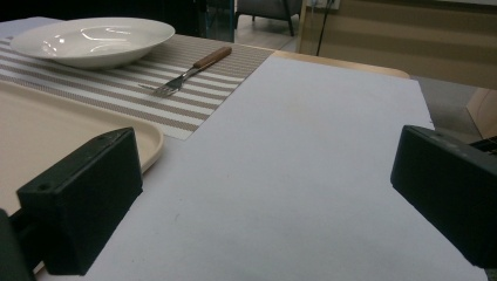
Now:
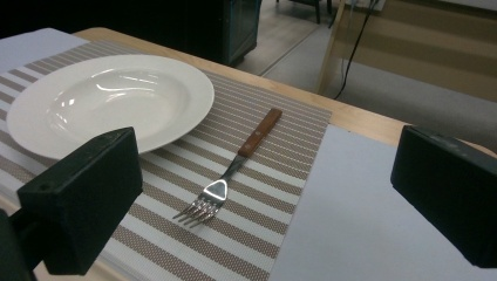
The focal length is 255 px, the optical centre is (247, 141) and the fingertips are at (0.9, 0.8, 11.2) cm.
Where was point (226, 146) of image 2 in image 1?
[184, 66]
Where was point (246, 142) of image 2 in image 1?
[199, 60]
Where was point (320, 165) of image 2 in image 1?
[260, 73]
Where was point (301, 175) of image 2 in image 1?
[242, 77]
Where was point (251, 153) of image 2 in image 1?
[204, 68]
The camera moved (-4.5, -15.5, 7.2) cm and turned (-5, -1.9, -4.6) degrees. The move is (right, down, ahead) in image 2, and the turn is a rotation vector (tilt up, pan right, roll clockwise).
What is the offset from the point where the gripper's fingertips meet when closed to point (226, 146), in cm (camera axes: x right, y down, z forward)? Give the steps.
Same point in image 1: (184, 66)
Lens distortion: small
Without the rotation = (184, 66) rotated by (5, 1.9, 4.6) degrees = (198, 37)
Shift in y = 37 − 146 = -109 px
Pixels from centre = 37 − 141 = -104 px
Depth = (focal length × move down − pixels from centre × move ahead) ÷ shift = (255 × (-15.5) − (-104) × 7.2) ÷ (-109) = (-3952.5 − (-748.8)) ÷ (-109) = -3203.7 ÷ (-109) = 29.4 cm
Right of the camera = (x − centre x) × depth ÷ focal length = (226 − 247) × 29.4 ÷ 255 = -2.4 cm
Down from the camera = (y − centre y) × depth ÷ focal length = (146 − 141) × 29.4 ÷ 255 = 0.6 cm
Offset = (right, down, depth) − fingertips = (-2.4, 0.6, 29.4) − (0.9, 0.8, 11.2) = (-3.3, -0.2, 18.2) cm
Would closing now pinch that exact spot? no
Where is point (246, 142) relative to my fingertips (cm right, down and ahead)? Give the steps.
Same point in image 1: (199, 60)
Lens distortion: small
Without the rotation = (199, 60) rotated by (5, 1.9, 4.6) degrees = (214, 32)
Shift in y = 32 − 142 = -110 px
Pixels from centre = 32 − 141 = -109 px
Depth = (focal length × move down − pixels from centre × move ahead) ÷ shift = (255 × (-15.5) − (-109) × 7.2) ÷ (-110) = (-3952.5 − (-784.8)) ÷ (-110) = -3167.7 ÷ (-110) = 28.8 cm
Right of the camera = (x − centre x) × depth ÷ focal length = (246 − 247) × 28.8 ÷ 255 = -0.1 cm
Down from the camera = (y − centre y) × depth ÷ focal length = (142 − 141) × 28.8 ÷ 255 = 0.1 cm
Offset = (right, down, depth) − fingertips = (-0.1, 0.1, 28.8) − (0.9, 0.8, 11.2) = (-1.0, -0.7, 17.6) cm
Would closing now pinch that exact spot? no
